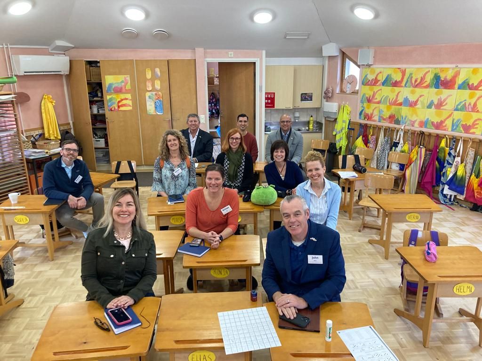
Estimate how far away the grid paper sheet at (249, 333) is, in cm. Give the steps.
Edge pixels: (221, 334), (273, 325)
True span across the view ~ 29.6 cm
Apparent span = sqrt((273 - 221)**2 + (334 - 325)**2) = 53 px
Focal length ~ 360 px
Distance from the camera = focal length * true span / apparent span = 360 * 29.6 / 53 = 201.1 cm
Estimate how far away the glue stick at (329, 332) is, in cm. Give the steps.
Edge pixels: (329, 319), (328, 342)
True span across the view ~ 12.1 cm
Apparent span = sqrt((329 - 328)**2 + (342 - 319)**2) = 23 px
Distance from the camera = focal length * true span / apparent span = 360 * 12.1 / 23 = 189.4 cm
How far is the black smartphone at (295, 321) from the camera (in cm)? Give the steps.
Edge pixels: (279, 315), (306, 327)
True span across the view ~ 16.8 cm
Apparent span = sqrt((306 - 279)**2 + (327 - 315)**2) = 30 px
Distance from the camera = focal length * true span / apparent span = 360 * 16.8 / 30 = 201.6 cm
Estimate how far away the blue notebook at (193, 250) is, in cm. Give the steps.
Edge pixels: (179, 246), (206, 252)
True span across the view ~ 23.3 cm
Apparent span = sqrt((206 - 179)**2 + (252 - 246)**2) = 28 px
Distance from the camera = focal length * true span / apparent span = 360 * 23.3 / 28 = 299.6 cm
